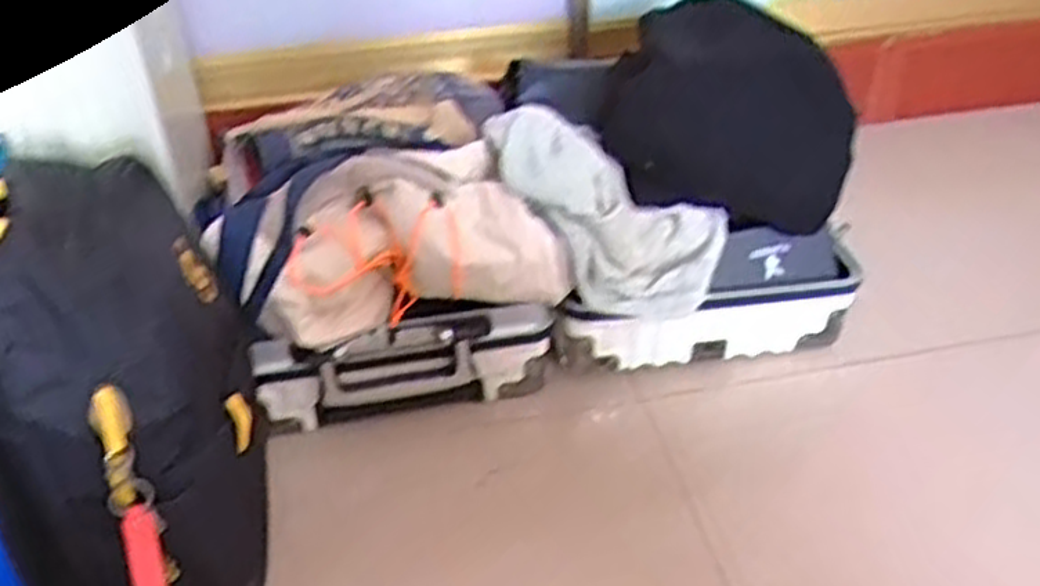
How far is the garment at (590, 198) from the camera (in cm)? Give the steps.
Endpoints: (482, 129), (715, 269)
Physical size: about 27.5 cm
Apparent size = sqrt((715 - 482)^2 + (269 - 129)^2) = 272 px
Focal length: about 1000 px
Distance from the camera = focal length * physical size / apparent size = 1000 * 27.5 / 272 = 101.1 cm
